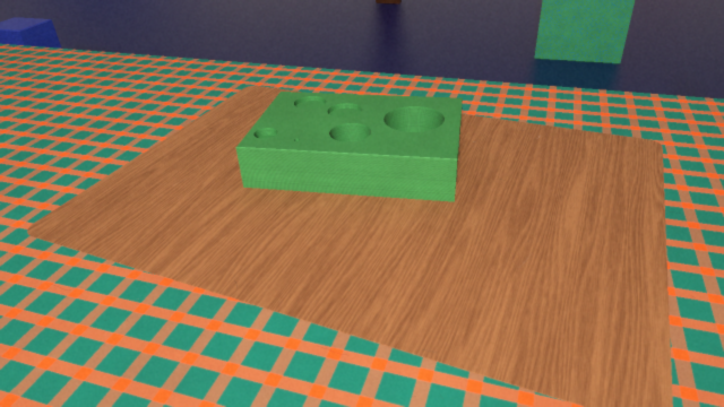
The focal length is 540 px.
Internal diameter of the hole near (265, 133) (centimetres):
2 cm
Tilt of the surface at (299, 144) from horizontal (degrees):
1°
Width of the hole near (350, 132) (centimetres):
3 cm
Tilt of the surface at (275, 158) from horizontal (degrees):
90°
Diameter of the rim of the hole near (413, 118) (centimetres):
5 cm
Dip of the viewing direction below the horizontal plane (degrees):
34°
